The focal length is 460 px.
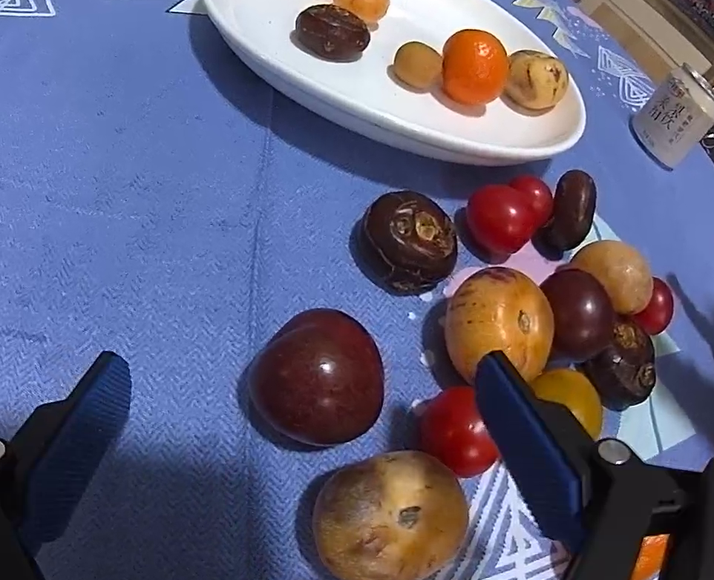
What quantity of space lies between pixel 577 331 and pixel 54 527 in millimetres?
177

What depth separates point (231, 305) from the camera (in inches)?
6.08

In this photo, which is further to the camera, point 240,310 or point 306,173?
point 306,173

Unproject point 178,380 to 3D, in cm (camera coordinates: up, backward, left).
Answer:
(-3.0, -13.6, 5.6)

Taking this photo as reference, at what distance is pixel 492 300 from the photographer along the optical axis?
15.0 centimetres

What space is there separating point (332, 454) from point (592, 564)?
102 millimetres

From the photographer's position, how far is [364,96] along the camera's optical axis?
22.8 centimetres

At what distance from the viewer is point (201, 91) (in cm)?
20.1

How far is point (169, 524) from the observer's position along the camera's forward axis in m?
0.113

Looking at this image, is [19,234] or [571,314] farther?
[571,314]

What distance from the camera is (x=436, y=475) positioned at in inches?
4.76

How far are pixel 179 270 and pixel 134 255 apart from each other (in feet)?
0.058

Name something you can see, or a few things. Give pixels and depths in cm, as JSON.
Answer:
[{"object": "blue tablecloth", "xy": [12, 228], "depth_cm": 13.5}, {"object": "dark red plum", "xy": [318, 377], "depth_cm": 12.2}]

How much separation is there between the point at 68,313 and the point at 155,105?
0.368ft

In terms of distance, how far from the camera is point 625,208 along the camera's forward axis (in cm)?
28.5

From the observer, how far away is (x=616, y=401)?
185 mm

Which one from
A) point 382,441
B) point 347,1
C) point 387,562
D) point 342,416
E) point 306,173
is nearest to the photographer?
point 387,562

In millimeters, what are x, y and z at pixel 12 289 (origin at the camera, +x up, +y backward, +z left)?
(-4, -126, 119)
